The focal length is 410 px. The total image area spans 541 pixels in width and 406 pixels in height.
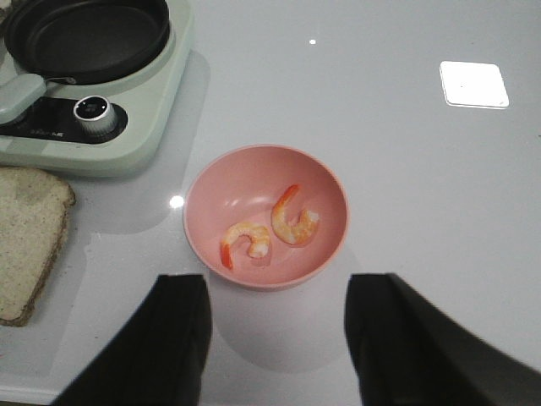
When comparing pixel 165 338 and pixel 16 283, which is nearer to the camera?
pixel 165 338

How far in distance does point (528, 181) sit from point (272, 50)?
12.67 inches

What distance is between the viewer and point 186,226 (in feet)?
1.03

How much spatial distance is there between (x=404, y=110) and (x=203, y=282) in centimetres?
41.1

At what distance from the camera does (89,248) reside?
370mm

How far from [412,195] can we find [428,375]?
1.116 feet

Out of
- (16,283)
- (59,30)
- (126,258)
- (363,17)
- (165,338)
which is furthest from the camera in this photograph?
(363,17)

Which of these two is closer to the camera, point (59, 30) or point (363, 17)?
point (59, 30)

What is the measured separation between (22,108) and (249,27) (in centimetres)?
30.5

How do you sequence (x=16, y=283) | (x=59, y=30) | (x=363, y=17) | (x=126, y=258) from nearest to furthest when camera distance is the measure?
1. (x=16, y=283)
2. (x=126, y=258)
3. (x=59, y=30)
4. (x=363, y=17)

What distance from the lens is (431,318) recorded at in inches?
3.37

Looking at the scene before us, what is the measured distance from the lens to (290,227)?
1.199 ft

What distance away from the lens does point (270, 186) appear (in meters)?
0.38

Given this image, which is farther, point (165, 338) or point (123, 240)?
point (123, 240)

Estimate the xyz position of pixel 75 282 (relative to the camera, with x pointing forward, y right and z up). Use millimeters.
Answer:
(352, -168, -75)

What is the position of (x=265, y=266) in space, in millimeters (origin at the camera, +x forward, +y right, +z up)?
(350, -8, -61)

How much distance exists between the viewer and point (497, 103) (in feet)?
1.54

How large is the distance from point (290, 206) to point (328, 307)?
3.70 inches

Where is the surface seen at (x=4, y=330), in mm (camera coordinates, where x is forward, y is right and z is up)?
(329, -213, -107)

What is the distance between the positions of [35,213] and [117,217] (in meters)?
0.07

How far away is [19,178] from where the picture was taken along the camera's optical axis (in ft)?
1.22

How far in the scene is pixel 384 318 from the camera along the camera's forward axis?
0.09 m

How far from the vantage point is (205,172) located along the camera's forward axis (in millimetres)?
345
